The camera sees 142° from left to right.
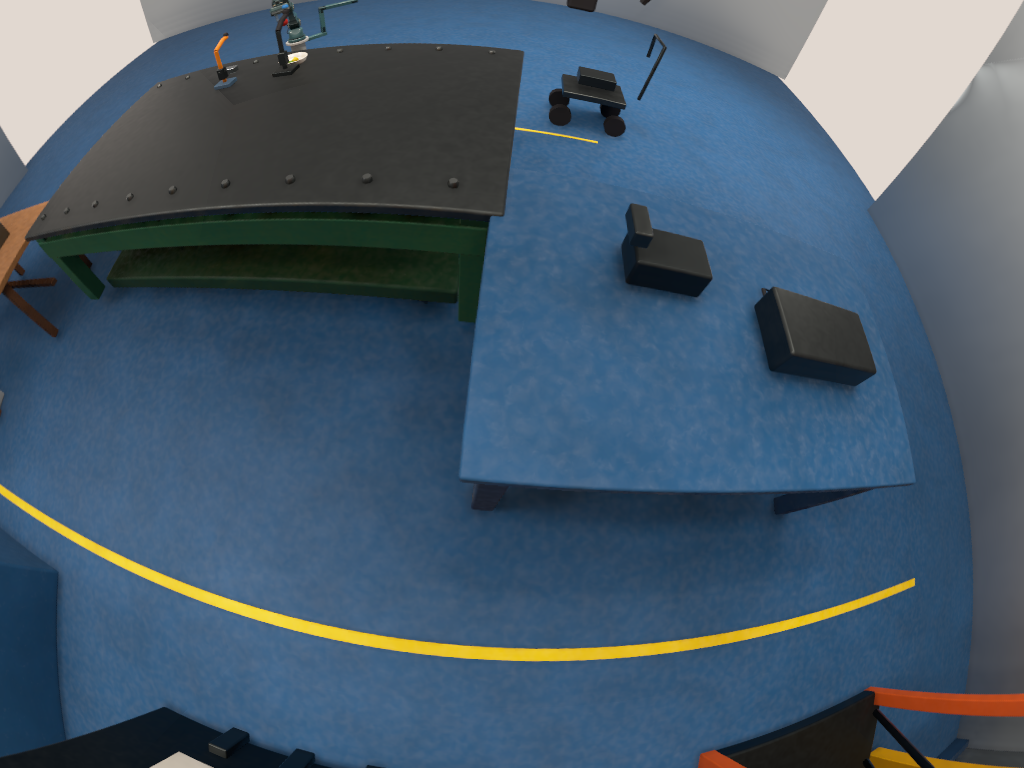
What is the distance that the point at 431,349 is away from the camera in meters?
2.11

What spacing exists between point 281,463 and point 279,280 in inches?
39.23

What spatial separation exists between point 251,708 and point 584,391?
2.09 metres

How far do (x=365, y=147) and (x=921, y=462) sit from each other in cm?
451.5

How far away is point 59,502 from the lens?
138.0 cm

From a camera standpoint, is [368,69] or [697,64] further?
[697,64]

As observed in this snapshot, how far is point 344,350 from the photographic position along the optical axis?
204.8 centimetres

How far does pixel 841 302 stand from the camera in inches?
57.55

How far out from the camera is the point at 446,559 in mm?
1702

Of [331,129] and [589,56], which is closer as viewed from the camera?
[331,129]

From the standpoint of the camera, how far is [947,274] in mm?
2581

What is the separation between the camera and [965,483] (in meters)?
2.24

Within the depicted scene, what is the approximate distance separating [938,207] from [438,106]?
17.541 feet

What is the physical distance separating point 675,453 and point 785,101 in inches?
306.89

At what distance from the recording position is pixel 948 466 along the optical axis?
2.28 m

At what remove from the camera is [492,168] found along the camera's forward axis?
4.729 ft

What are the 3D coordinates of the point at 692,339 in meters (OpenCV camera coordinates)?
(0.579, -0.143, 1.233)

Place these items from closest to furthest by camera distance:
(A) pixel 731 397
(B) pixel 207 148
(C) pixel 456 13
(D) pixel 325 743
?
1. (A) pixel 731 397
2. (D) pixel 325 743
3. (B) pixel 207 148
4. (C) pixel 456 13

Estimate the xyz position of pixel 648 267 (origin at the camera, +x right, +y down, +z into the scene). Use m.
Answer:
(0.421, -0.360, 1.192)

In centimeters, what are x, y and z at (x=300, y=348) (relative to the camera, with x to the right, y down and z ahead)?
(-114.1, -19.1, 202.1)

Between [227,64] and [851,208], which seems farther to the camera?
[851,208]

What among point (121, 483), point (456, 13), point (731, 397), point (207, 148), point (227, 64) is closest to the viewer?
point (731, 397)

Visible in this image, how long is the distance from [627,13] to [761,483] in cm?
851.7
